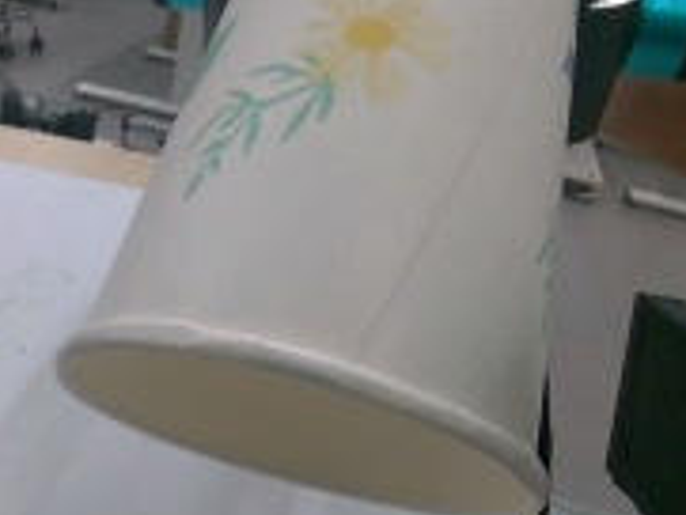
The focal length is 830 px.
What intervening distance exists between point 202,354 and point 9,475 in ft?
0.654

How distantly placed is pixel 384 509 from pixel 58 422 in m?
0.119

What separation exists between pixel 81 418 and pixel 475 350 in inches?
8.93

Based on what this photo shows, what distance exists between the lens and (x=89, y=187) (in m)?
0.479

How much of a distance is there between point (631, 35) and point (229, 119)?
0.074 meters

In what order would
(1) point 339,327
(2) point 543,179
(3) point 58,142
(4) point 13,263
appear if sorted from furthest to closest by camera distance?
(3) point 58,142
(4) point 13,263
(2) point 543,179
(1) point 339,327

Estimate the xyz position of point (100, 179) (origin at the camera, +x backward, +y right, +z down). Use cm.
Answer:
(-49.2, -14.8, -4.8)

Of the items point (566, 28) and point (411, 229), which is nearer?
point (411, 229)

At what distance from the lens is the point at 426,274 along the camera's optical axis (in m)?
0.092

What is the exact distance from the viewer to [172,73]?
3213 mm

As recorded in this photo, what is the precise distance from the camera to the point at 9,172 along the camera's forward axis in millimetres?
472

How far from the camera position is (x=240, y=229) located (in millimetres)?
92

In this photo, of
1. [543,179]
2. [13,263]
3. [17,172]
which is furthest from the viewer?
[17,172]

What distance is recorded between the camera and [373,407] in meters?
0.085

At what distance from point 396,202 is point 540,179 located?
0.024 meters

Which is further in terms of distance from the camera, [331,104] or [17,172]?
[17,172]

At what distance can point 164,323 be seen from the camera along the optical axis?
0.086 metres

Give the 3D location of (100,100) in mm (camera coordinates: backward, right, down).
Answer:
(-2825, -847, -548)

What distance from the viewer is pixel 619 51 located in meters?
0.141

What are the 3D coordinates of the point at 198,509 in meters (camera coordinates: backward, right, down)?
(-0.258, -0.047, 0.082)

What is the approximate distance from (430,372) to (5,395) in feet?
0.794

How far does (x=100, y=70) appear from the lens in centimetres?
307.9

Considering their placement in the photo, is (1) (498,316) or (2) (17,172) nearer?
(1) (498,316)
